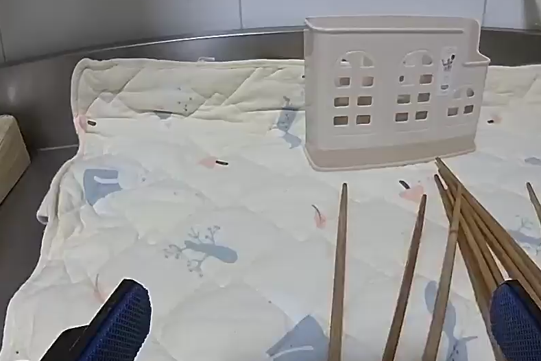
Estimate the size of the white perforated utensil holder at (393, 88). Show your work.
Actual size ≈ 15.7 cm
Edge pixels: (396, 16), (397, 165)
Size in pixels = sqrt((397 - 396)^2 + (165 - 16)^2) = 149 px
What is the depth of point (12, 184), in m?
0.40
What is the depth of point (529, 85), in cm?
55.3
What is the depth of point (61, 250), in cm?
30.4
